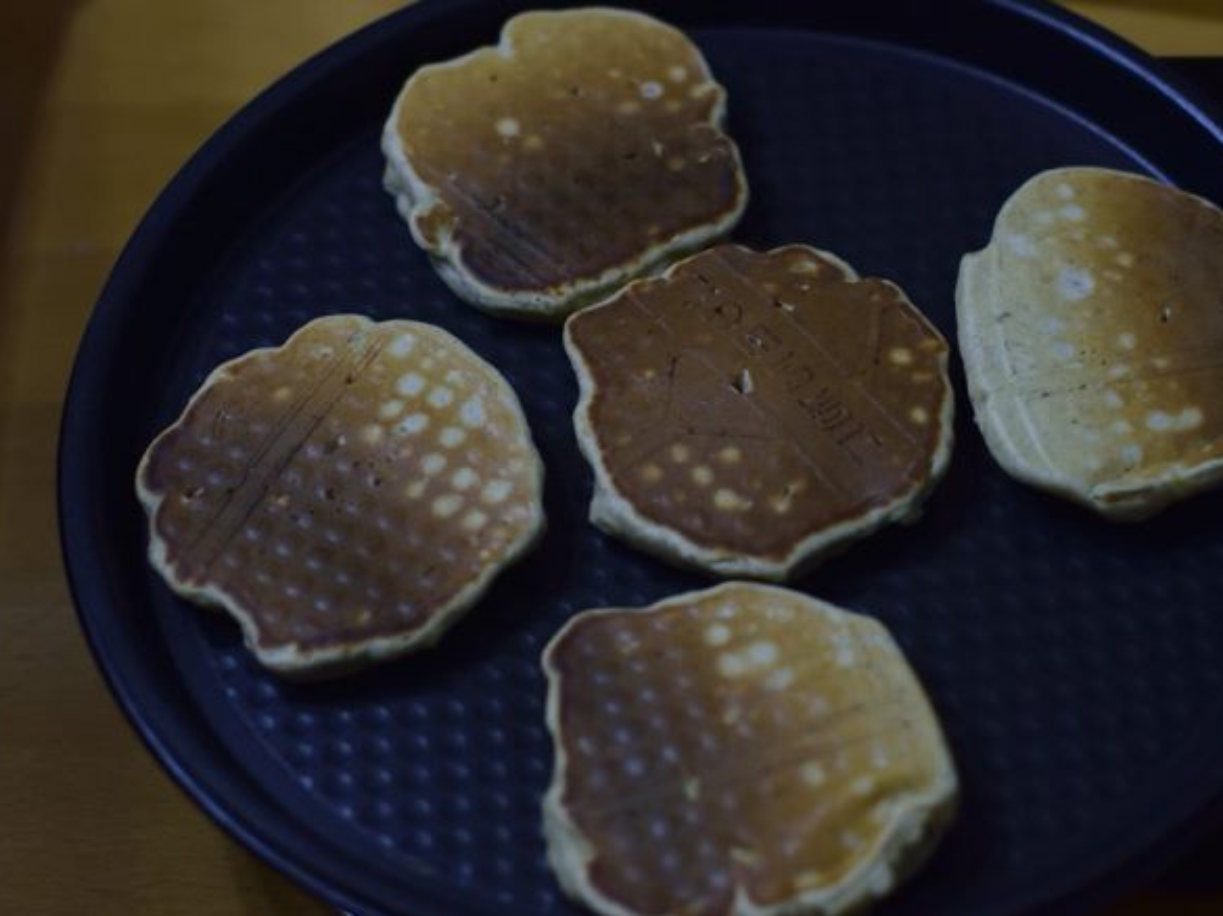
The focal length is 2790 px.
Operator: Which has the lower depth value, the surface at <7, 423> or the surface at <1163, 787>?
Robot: surface at <1163, 787>
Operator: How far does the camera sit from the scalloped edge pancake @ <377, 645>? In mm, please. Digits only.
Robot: 642
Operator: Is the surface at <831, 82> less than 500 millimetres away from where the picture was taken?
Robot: no
